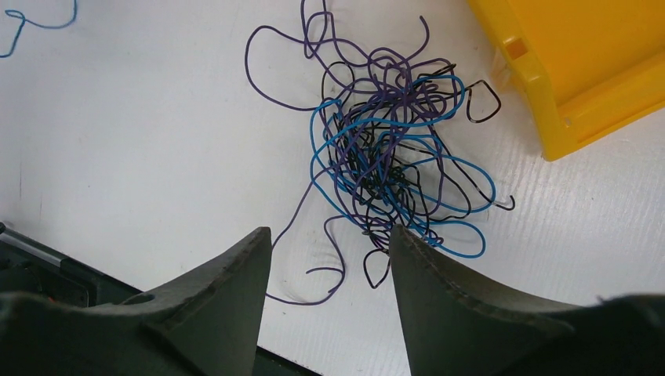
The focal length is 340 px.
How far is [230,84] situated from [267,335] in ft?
0.74

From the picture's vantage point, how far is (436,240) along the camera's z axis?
22.4 centimetres

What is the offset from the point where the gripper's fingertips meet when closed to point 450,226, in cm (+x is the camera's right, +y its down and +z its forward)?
(8.4, 0.7, 8.9)

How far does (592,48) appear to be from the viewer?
0.20 metres

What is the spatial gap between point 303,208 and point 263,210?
0.04 m

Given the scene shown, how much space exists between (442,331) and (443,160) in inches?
6.85

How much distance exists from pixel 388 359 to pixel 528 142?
0.19 metres

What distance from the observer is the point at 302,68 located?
0.27 metres

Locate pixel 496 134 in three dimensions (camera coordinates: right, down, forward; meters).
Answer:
(0.108, -0.037, 0.222)

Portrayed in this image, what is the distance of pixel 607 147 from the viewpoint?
20.1 centimetres

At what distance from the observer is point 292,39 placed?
0.27 m

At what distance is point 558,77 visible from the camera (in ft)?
0.67

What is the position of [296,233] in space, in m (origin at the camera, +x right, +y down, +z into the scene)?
(-0.030, 0.035, 0.284)

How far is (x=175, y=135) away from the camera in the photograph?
320mm

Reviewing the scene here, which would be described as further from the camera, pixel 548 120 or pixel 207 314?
pixel 548 120

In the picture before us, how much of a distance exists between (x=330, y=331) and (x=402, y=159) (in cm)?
15.5

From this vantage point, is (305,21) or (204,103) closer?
(305,21)

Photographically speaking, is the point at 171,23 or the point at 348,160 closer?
the point at 348,160

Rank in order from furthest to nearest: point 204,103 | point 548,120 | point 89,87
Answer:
1. point 89,87
2. point 204,103
3. point 548,120

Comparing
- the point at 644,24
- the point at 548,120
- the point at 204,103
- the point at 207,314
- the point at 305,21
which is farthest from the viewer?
the point at 204,103

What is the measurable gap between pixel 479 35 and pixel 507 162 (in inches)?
3.35

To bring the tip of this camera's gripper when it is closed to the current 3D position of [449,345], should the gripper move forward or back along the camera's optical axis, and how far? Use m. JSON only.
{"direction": "back", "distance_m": 0.075}

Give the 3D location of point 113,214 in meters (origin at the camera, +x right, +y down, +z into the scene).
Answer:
(-0.238, 0.025, 0.363)

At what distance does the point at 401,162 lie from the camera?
0.24 m

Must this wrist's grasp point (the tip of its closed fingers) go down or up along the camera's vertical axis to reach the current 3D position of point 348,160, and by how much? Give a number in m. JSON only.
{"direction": "up", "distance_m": 0.040}

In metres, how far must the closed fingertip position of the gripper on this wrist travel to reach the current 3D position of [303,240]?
0.14

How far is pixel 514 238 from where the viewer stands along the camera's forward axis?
22.5 cm
